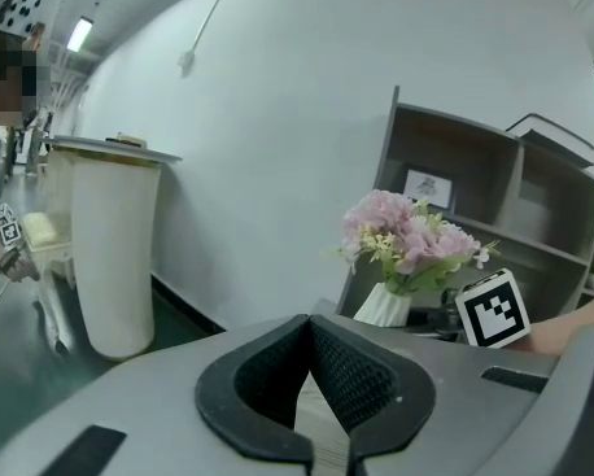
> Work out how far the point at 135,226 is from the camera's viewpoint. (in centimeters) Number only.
54.2
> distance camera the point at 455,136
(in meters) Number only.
0.365
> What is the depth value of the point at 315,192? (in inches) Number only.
23.0
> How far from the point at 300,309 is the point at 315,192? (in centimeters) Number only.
39.2
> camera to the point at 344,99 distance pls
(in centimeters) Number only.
51.2
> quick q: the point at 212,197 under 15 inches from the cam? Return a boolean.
False
